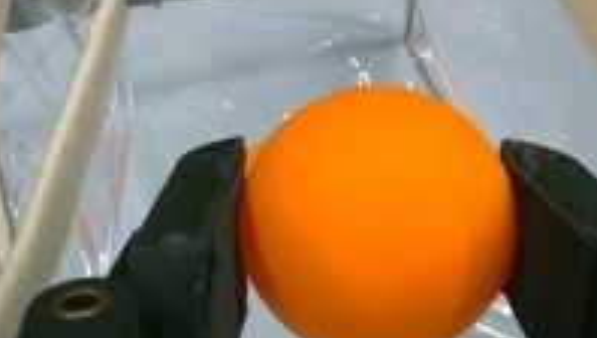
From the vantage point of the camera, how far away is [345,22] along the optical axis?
0.383m

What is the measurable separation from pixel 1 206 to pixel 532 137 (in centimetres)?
27.7

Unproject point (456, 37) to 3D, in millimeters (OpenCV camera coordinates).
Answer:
(95, -79, 390)

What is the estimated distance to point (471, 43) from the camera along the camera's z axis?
38.9cm

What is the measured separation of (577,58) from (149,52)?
0.840 feet

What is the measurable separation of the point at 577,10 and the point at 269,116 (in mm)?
226

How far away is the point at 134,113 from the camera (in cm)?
34.4

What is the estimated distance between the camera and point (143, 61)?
0.357 m

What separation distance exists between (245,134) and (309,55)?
0.204ft

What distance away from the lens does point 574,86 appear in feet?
1.271

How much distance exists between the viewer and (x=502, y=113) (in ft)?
1.215

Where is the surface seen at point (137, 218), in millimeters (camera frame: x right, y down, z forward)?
(-78, 24, 320)

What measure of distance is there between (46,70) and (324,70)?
0.480 feet

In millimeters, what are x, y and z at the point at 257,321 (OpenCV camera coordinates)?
(-19, 70, 305)

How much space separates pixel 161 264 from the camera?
0.202ft

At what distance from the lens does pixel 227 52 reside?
366 millimetres

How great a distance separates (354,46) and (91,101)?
0.276 meters

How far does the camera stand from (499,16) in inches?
15.82
